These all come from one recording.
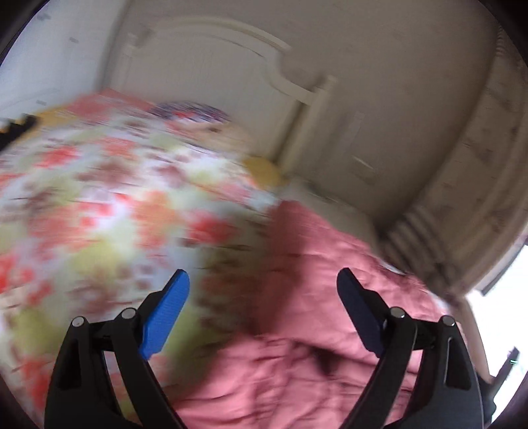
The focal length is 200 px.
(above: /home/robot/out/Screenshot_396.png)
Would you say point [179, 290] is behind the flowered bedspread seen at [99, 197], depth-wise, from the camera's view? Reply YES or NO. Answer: NO
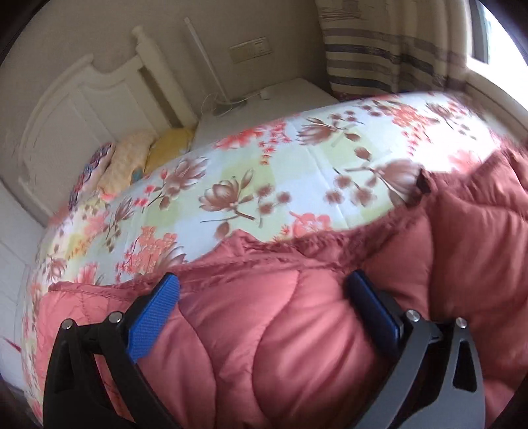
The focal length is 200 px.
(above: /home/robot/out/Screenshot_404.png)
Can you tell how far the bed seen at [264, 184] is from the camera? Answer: 0.203 metres
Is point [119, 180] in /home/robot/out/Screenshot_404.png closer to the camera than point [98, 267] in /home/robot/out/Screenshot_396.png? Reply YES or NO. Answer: NO
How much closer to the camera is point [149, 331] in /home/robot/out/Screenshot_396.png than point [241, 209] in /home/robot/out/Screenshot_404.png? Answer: 0.133 metres
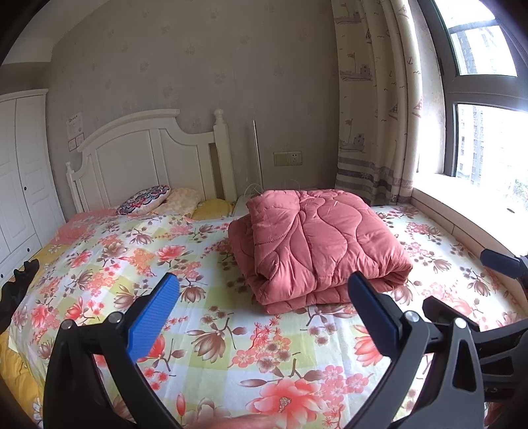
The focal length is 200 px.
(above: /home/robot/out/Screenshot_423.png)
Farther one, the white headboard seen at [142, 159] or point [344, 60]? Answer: The white headboard seen at [142, 159]
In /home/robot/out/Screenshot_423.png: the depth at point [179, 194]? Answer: 1.191 metres
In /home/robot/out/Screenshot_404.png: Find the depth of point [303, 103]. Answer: 0.613 metres
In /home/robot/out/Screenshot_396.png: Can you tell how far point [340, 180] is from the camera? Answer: 1.063 metres
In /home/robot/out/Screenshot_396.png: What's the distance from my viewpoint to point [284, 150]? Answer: 1.049 metres
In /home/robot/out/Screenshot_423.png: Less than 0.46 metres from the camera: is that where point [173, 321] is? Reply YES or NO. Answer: YES
